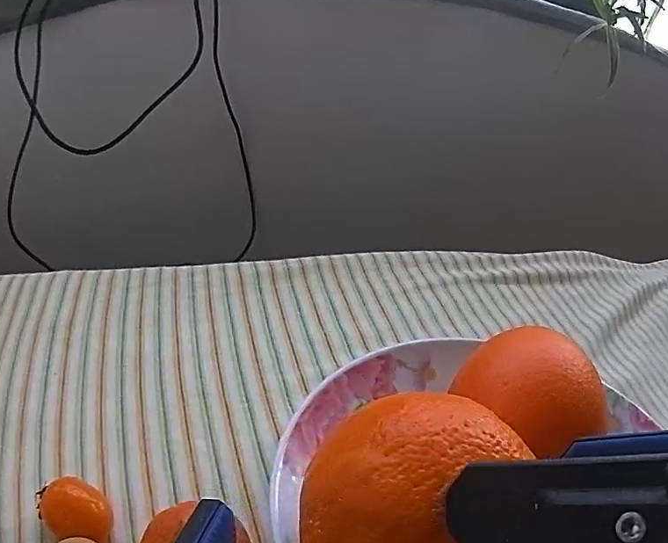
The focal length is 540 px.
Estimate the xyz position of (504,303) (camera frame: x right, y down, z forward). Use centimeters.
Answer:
(10.7, 1.9, 32.9)

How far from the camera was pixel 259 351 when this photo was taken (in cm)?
26.0

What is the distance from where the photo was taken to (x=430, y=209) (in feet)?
1.911

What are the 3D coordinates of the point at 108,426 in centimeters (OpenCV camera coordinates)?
(-9.7, 6.2, 20.9)

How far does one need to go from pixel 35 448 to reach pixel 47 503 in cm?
4.4

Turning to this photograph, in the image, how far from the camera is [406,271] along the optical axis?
341 millimetres

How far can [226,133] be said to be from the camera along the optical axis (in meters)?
0.480

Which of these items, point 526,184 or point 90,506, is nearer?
point 90,506

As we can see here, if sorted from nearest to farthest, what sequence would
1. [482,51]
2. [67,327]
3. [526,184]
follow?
[67,327] < [482,51] < [526,184]

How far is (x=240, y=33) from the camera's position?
0.432 metres

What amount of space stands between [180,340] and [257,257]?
306 millimetres

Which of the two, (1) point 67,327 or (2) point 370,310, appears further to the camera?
(2) point 370,310

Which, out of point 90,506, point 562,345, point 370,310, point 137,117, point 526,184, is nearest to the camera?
point 90,506

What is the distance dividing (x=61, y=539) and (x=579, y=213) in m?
0.654

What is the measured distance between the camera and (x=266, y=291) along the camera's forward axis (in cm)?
30.3

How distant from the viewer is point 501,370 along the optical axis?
0.591ft

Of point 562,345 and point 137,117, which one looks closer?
point 562,345

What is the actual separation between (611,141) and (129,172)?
534mm

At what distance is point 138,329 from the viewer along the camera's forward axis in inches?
10.29

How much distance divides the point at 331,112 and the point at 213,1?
154 millimetres

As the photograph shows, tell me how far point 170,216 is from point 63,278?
224mm

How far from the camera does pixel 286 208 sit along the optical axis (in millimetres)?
540

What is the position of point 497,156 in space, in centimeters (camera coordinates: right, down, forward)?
(17.5, -13.0, 56.4)
